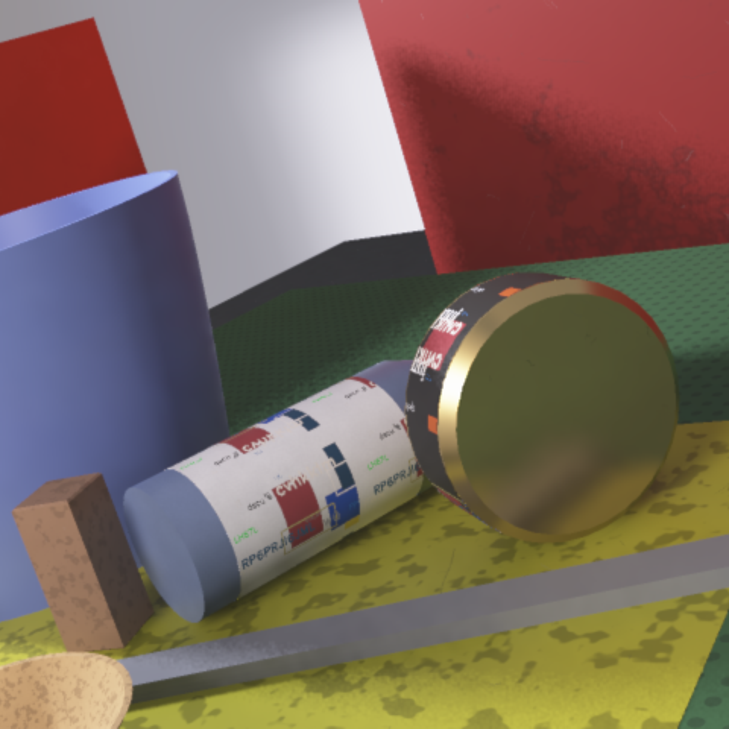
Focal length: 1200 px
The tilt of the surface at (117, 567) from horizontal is 90 deg.
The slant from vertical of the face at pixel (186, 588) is 0 deg.
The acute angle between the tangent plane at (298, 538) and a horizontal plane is 70 deg.
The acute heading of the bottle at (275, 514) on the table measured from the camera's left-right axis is 37 deg.
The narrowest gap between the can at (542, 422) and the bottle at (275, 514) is 3.0 cm.
